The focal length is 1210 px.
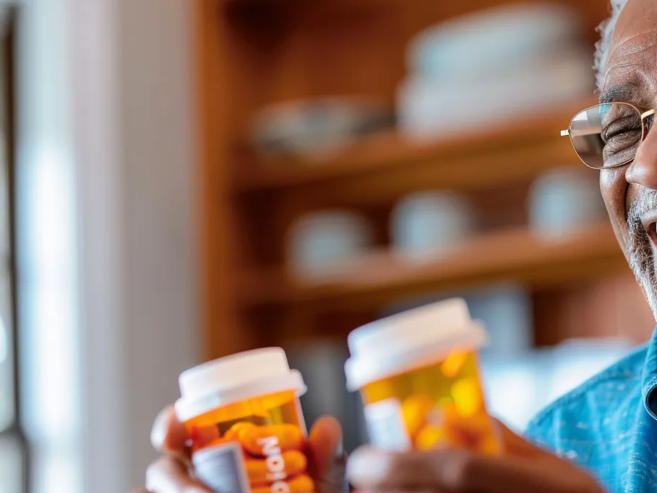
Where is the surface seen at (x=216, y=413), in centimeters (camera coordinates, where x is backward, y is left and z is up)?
(-92, 8, -13)

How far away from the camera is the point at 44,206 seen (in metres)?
2.54

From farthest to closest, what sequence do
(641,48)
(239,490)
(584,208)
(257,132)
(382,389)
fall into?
1. (257,132)
2. (584,208)
3. (641,48)
4. (239,490)
5. (382,389)

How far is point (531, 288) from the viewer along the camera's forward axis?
2.58 m

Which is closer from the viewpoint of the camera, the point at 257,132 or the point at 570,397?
the point at 570,397

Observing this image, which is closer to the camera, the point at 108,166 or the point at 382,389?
the point at 382,389

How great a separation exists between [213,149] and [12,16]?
0.51 m

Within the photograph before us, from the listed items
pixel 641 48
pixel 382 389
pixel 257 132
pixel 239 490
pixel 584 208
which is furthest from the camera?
pixel 257 132

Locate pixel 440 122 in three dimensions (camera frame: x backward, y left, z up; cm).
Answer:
(-248, -23, 25)

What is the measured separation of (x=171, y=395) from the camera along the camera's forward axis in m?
2.68

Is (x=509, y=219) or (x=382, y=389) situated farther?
(x=509, y=219)

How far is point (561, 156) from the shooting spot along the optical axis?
2.45m

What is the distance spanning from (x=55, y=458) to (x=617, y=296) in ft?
3.92

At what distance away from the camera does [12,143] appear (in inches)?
101

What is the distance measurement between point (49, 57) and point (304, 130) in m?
0.56

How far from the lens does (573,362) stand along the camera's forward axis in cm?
231

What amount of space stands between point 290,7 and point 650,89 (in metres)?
1.92

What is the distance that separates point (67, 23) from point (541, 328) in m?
1.18

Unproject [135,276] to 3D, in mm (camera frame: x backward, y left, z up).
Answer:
(-2611, 412, -65)

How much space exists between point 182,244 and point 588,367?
962 mm

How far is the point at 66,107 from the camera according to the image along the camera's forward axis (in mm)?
2532

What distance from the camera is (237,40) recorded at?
2.87m

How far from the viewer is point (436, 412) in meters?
0.73
